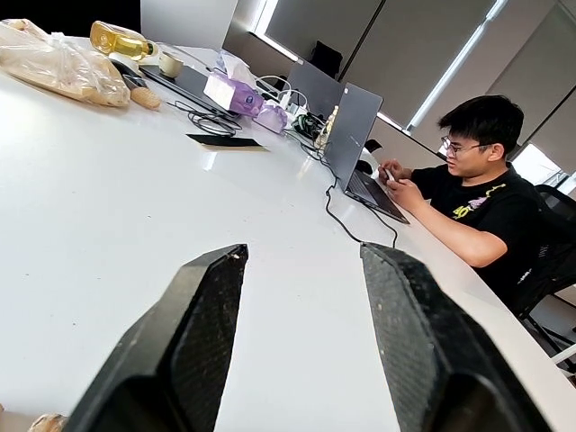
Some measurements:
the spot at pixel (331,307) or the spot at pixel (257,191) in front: spot at pixel (331,307)
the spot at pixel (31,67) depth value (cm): 35.0
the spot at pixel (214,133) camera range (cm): 56.5
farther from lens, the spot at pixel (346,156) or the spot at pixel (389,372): spot at pixel (346,156)
